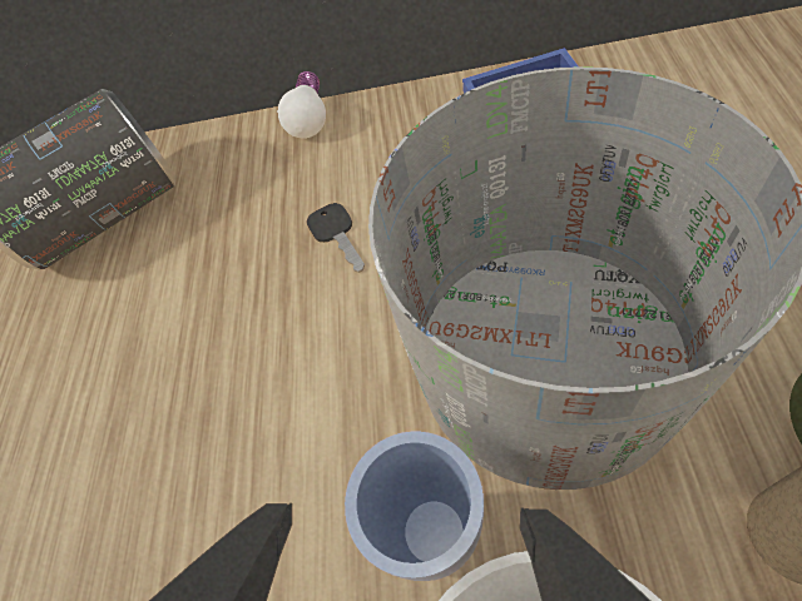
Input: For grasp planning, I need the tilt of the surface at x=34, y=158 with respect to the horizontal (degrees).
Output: 24
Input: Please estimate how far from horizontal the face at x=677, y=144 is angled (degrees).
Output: 90
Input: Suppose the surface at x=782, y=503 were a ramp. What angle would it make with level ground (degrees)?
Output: 89
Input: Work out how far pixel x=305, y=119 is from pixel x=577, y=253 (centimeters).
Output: 20.7
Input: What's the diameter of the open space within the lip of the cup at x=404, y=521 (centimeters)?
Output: 3.9
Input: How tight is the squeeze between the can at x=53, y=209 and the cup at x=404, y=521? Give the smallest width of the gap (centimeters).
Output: 25.7
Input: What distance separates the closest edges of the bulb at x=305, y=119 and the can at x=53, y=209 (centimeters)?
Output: 8.2
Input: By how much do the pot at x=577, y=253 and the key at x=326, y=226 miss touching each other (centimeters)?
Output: 5.3
